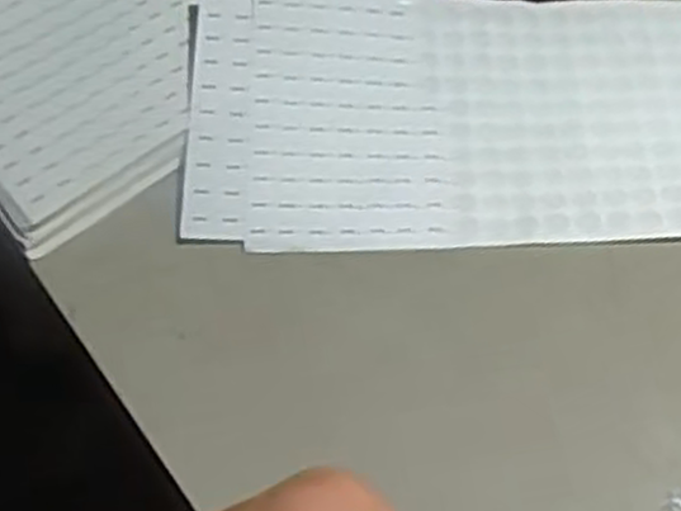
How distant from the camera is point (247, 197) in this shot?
405mm

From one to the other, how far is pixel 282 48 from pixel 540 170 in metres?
0.12

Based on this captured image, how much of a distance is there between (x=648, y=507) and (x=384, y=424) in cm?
9.1

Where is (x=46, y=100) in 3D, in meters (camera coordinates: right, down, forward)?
(-0.129, -0.068, 0.436)

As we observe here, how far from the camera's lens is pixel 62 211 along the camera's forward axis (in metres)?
0.40

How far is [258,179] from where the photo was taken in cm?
40.9

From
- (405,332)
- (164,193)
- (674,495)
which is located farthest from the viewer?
(164,193)

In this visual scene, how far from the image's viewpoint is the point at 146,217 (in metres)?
0.40

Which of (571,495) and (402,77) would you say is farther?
(402,77)

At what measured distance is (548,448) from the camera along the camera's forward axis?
1.110ft

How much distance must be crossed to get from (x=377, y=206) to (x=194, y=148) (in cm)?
8.0

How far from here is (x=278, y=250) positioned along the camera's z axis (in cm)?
39.6

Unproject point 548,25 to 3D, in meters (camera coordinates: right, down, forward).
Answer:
(0.093, -0.102, 0.449)

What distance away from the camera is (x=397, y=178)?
41.0 centimetres

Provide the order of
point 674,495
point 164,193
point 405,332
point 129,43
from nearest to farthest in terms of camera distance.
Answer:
point 674,495, point 405,332, point 164,193, point 129,43

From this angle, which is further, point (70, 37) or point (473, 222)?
point (70, 37)

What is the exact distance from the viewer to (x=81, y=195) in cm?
40.1

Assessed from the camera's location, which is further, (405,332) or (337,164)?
(337,164)

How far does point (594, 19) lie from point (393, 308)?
17.6cm

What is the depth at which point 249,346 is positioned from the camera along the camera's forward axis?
370 millimetres

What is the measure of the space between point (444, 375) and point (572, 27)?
0.608ft

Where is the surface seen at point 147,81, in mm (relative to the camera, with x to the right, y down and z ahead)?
(-85, -76, 439)

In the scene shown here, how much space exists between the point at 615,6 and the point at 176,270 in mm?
232
